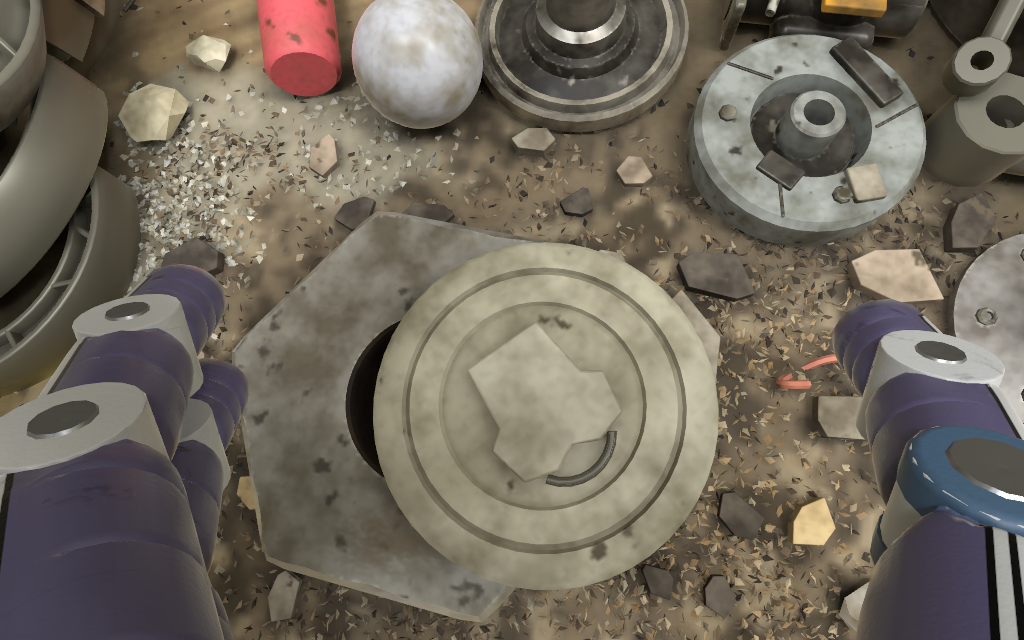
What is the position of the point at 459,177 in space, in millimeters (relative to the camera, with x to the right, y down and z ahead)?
(-26, -72, 288)

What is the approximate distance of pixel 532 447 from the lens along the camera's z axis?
17.8 cm

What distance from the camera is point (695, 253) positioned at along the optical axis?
0.858 feet

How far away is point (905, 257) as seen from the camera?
9.97 inches

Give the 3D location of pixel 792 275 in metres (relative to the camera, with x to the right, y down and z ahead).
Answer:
(0.128, -0.020, 0.262)

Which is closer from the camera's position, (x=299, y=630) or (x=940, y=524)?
(x=940, y=524)

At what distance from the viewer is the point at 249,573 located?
9.79 inches

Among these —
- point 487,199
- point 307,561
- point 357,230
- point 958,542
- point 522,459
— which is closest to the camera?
point 958,542

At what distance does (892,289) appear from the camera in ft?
0.821

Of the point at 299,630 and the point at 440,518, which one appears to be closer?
the point at 440,518

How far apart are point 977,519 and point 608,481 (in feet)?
0.389

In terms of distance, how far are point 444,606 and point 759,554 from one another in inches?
5.10

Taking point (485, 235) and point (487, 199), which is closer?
point (485, 235)

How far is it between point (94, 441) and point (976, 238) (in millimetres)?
318

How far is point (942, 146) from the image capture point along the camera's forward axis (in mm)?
254

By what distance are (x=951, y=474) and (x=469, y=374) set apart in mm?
133

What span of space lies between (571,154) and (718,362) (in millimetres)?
123

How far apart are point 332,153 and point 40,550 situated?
268mm

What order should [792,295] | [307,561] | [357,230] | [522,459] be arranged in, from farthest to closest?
[792,295]
[357,230]
[307,561]
[522,459]

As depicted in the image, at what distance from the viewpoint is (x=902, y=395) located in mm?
94

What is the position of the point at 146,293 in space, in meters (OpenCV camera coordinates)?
(-0.068, -0.005, 0.107)

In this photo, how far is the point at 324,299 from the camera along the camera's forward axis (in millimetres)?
229

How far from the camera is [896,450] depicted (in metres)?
0.086
